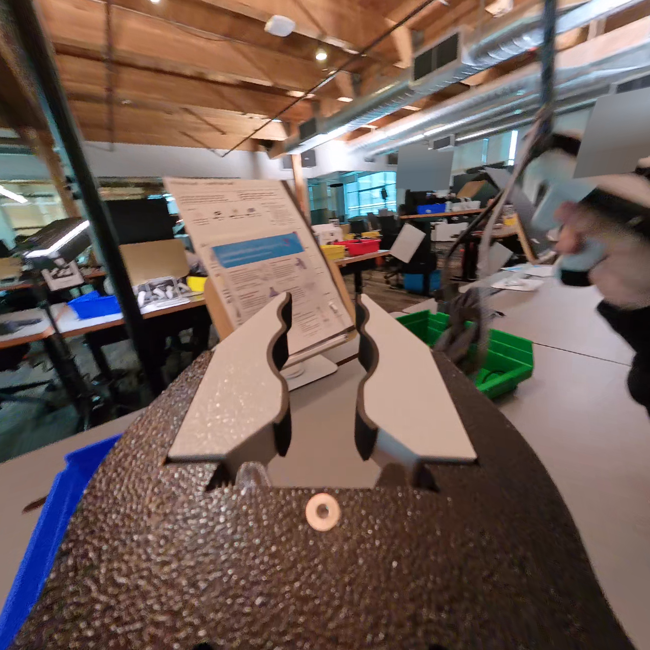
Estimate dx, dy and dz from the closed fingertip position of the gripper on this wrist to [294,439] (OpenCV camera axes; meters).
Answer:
(-0.055, 0.224, 0.344)

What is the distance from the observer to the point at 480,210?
11.053 ft

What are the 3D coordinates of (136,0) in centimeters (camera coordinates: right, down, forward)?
(-200.0, -343.4, 288.9)

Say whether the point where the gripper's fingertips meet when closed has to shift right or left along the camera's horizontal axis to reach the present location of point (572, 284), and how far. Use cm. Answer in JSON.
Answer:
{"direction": "right", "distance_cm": 27.1}

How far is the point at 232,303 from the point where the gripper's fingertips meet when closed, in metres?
0.437

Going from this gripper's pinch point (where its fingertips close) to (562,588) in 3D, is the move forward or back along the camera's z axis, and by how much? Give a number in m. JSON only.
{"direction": "back", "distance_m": 0.108}

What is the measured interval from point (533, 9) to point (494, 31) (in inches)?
13.04

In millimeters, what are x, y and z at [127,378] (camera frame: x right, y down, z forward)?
(-1656, 449, 2283)

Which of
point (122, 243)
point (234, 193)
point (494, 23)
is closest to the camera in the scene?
point (234, 193)

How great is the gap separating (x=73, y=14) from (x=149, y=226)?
338.7 cm

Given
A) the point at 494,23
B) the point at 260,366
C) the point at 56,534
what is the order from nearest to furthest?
the point at 260,366
the point at 56,534
the point at 494,23

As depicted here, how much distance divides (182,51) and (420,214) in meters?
3.530

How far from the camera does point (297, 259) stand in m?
0.656

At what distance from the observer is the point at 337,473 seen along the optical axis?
1.391 ft

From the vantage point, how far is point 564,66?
401.2cm

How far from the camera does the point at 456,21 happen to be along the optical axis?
3509 millimetres

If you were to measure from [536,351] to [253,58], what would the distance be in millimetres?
5142

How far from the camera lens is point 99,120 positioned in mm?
4931

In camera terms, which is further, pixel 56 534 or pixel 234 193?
pixel 234 193

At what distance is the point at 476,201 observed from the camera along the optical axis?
3631 millimetres

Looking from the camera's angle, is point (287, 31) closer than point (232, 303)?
No

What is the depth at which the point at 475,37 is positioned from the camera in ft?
9.510

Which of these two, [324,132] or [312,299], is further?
[324,132]

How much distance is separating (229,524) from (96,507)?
2.9 cm

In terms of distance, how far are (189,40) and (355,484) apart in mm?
5053

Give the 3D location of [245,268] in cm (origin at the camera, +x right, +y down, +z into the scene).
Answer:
(-16.9, -12.1, 58.0)

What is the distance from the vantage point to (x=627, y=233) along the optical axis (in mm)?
218
